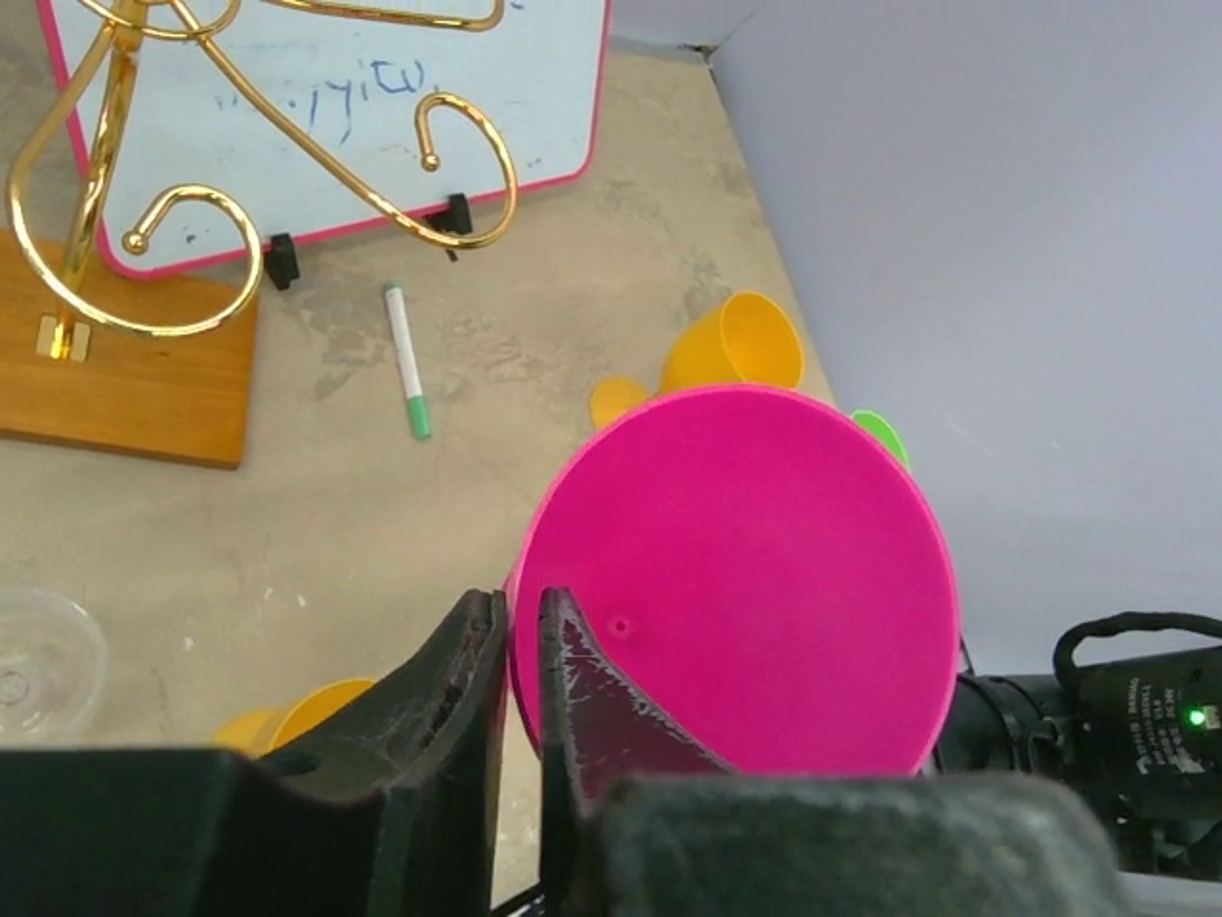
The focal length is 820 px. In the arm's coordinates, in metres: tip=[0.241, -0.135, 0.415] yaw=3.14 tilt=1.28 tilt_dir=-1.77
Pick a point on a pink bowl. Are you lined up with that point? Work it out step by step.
Pink bowl: pixel (736, 533)
Going straight down, the gripper lands at: (163, 738)
Error right in the image ~ 0.049 m
Error up in the image ~ 0.020 m
Image right, in the arm's axes = (cos(yaw), sin(yaw)) = (cos(3.14), sin(3.14)) = (-1.000, 0.002)
Image up, in the arm's axes = (-sin(yaw), cos(yaw)) = (-0.002, -1.000)
Move = error right * image right + error up * image up = 0.049 * (-1.000, 0.002) + 0.020 * (-0.002, -1.000) = (-0.049, -0.020) m
New position = tip + move = (0.241, -0.135) + (-0.049, -0.020) = (0.192, -0.155) m
Distance to move = sqrt((-0.049)**2 + (-0.020)**2) = 0.053 m
Lined up (within 0.02 m)? 0.053 >= 0.02, so no
